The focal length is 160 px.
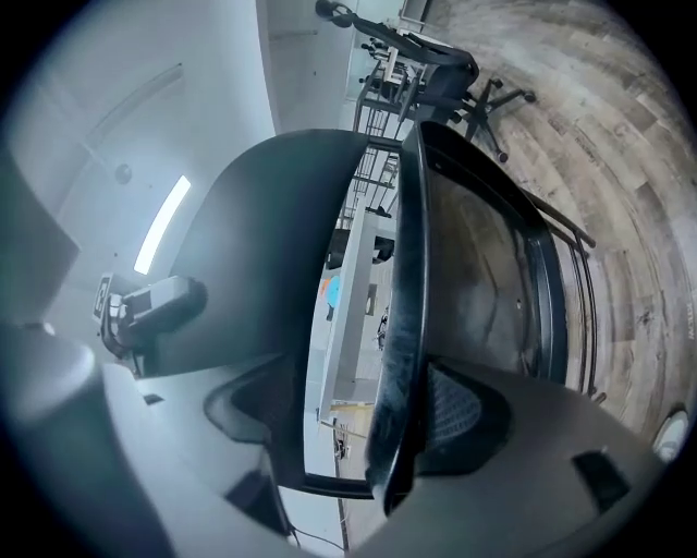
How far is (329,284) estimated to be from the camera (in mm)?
939

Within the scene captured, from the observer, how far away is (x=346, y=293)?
1.333 feet

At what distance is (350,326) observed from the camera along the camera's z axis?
1.319ft

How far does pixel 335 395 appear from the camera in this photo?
1.165 ft
